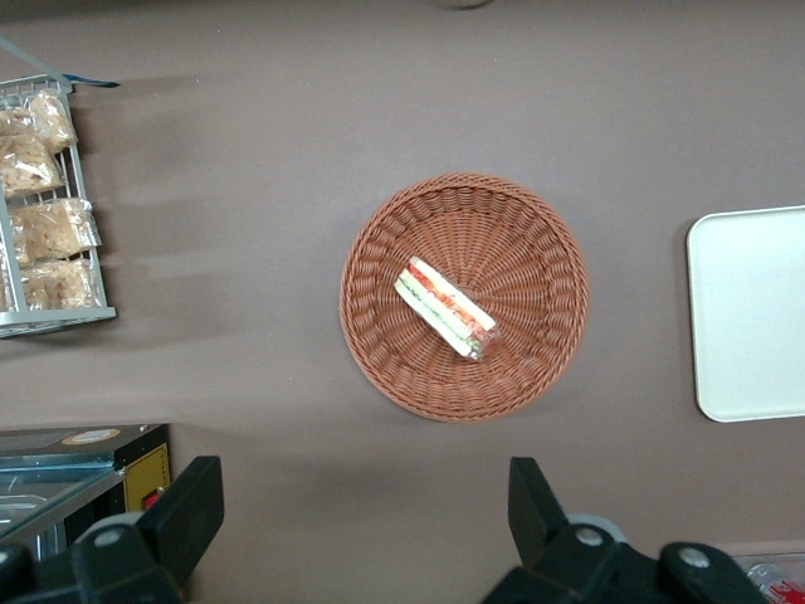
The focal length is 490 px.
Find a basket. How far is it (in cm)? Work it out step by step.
Location: (528, 240)
Opposite edges: (340, 297), (589, 297)
Apparent size = 589 - 340 = 249 px
Physical size ≈ 29.7 cm
Distance from the camera = focal length * physical size / apparent size = 490 * 29.7 / 249 = 58.4 cm
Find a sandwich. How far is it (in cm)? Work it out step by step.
Location: (443, 308)
Opposite edges: (402, 272), (486, 345)
Apparent size = sqrt((486 - 402)^2 + (345 - 272)^2) = 111 px
Physical size ≈ 13.6 cm
Distance from the camera = focal length * physical size / apparent size = 490 * 13.6 / 111 = 60.0 cm
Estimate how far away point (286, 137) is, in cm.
63.1
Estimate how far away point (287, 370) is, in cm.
64.1
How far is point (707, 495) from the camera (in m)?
0.627
